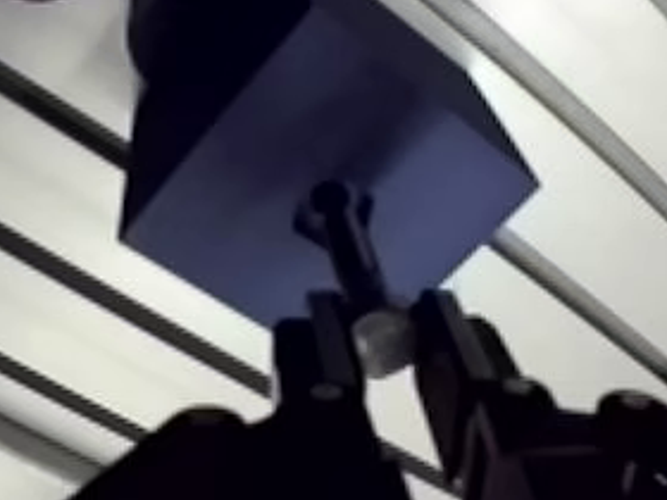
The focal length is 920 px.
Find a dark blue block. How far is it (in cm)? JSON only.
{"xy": [298, 96], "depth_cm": 20.0}
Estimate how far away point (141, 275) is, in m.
0.312
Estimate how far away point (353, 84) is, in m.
0.198
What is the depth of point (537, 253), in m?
0.320
